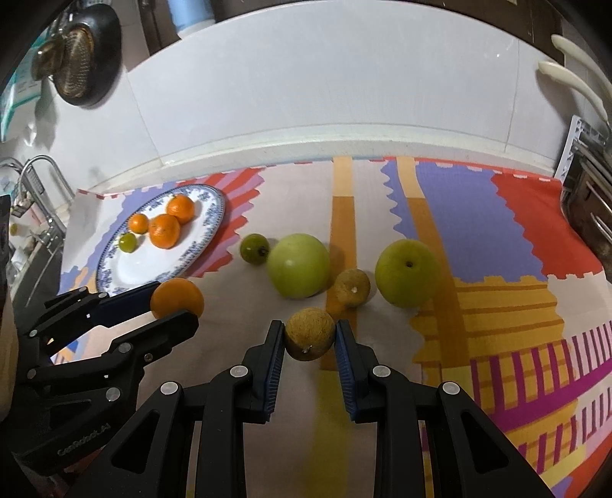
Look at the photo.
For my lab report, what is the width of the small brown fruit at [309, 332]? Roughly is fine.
25mm
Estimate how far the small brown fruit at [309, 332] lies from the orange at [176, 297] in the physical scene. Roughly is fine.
84mm
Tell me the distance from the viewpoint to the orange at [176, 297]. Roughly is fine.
127mm
